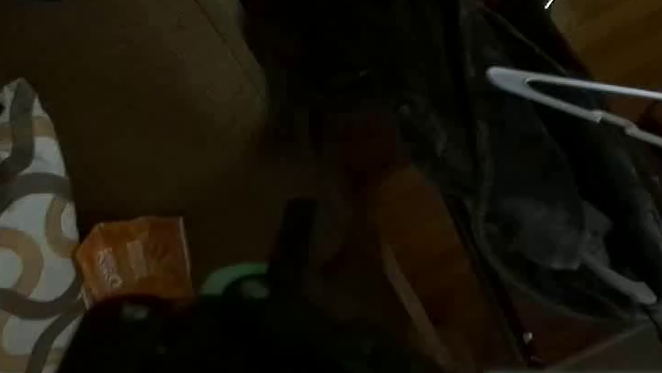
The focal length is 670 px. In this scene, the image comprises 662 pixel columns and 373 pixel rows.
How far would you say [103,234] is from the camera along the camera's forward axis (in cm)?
81.9

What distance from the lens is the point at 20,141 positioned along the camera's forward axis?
71.7 centimetres

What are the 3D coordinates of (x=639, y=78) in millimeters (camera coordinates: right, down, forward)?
(653, -227, 1367)

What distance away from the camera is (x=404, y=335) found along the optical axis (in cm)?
112.5

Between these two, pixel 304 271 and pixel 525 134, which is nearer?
pixel 304 271

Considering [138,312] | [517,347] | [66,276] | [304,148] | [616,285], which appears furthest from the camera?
[304,148]

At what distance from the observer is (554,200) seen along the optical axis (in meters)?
0.564

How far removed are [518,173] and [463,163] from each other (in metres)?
0.049

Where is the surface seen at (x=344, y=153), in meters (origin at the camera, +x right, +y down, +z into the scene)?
(0.029, -0.068, 1.376)

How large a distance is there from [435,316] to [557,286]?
1094 mm

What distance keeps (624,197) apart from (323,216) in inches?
16.48

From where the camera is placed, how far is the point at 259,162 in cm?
82.7

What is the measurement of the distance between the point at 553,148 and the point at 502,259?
0.110 meters

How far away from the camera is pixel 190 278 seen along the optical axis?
2.942 feet

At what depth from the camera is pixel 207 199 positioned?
83.3cm

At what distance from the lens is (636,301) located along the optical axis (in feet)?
1.888

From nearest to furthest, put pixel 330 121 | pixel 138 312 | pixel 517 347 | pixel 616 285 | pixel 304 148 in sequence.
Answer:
pixel 138 312 < pixel 616 285 < pixel 517 347 < pixel 304 148 < pixel 330 121

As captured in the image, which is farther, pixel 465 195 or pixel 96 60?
pixel 96 60

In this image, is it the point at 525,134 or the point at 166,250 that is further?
the point at 166,250

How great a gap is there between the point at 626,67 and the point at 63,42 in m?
1.103

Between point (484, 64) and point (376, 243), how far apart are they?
53.4 cm

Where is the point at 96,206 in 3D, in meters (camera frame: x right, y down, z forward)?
(-0.277, 0.023, 0.815)

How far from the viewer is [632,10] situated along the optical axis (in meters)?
1.271
